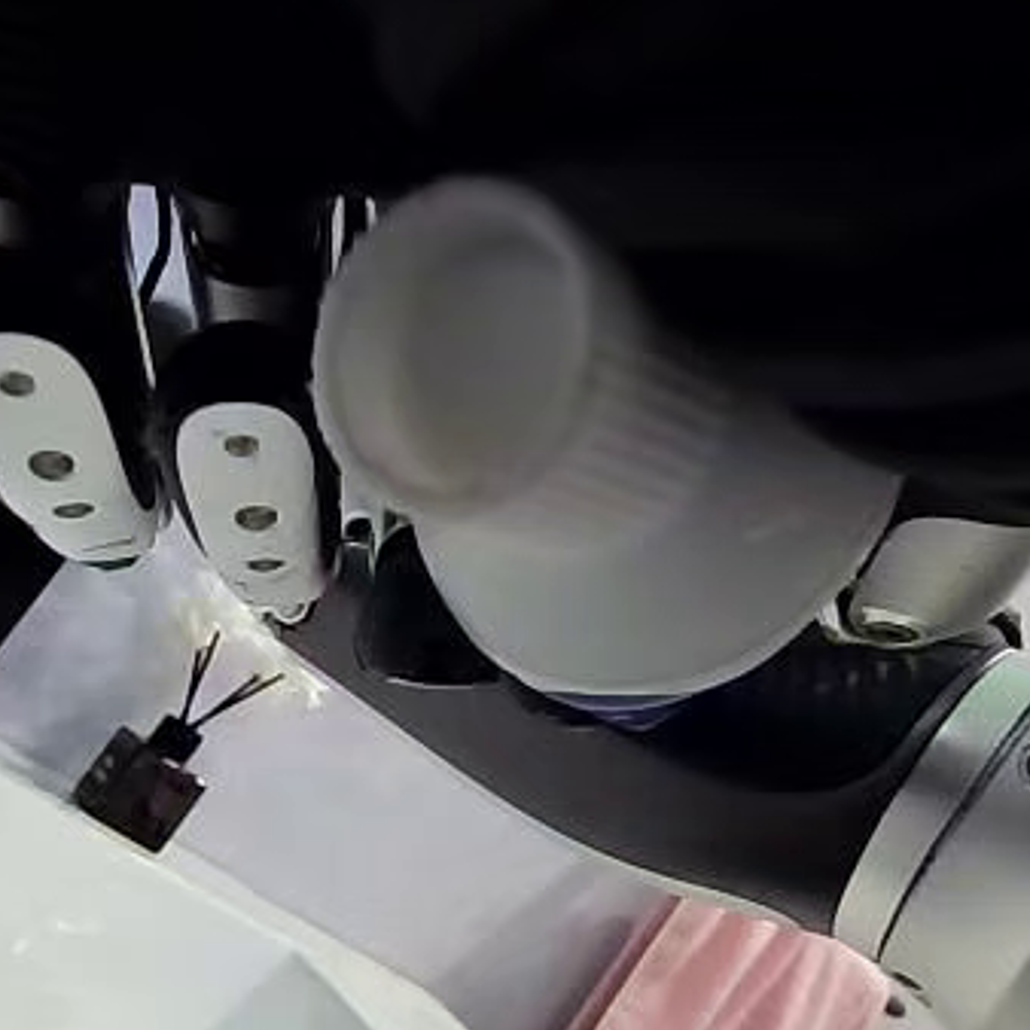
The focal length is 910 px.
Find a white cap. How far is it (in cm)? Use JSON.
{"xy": [537, 443], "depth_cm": 6.1}
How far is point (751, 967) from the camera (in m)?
0.75
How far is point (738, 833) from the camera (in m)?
0.12
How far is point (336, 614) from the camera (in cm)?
15.1
